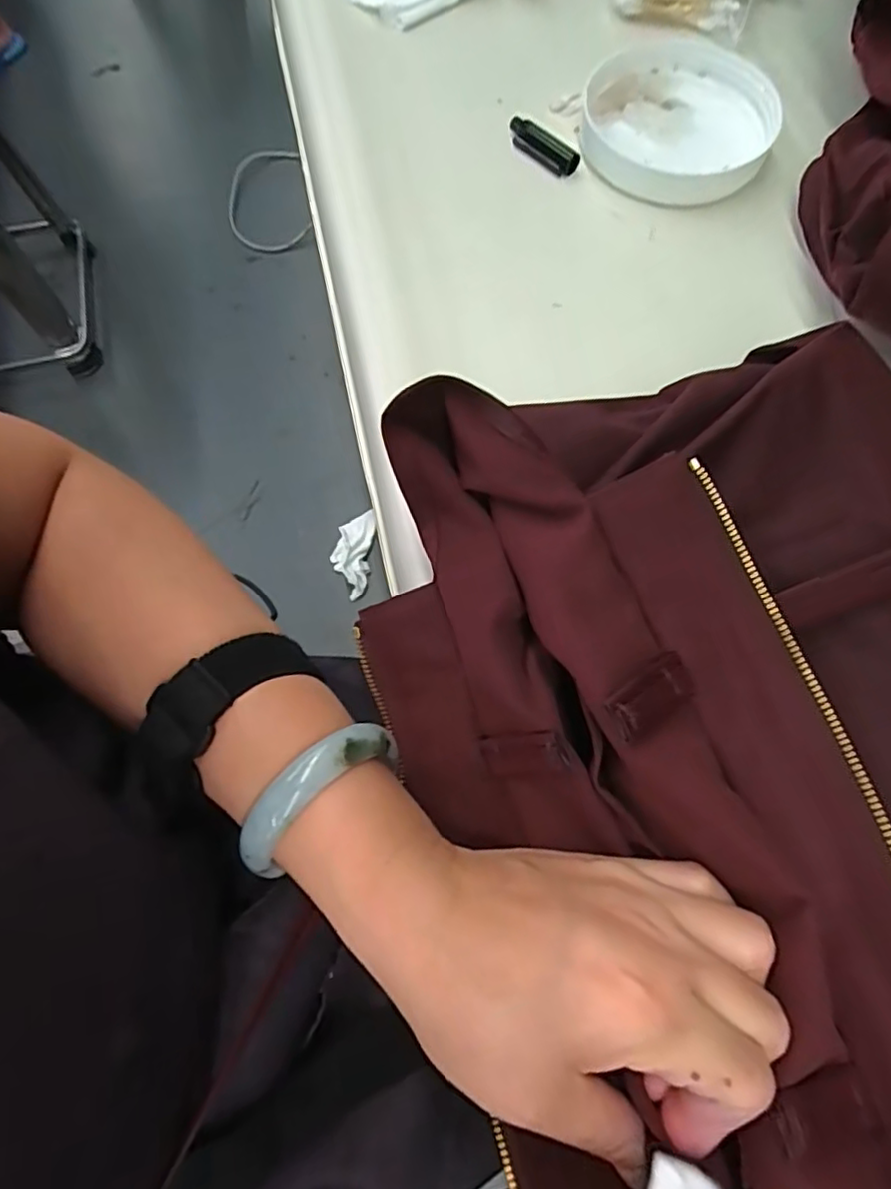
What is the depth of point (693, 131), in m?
0.370
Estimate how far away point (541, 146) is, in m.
0.376
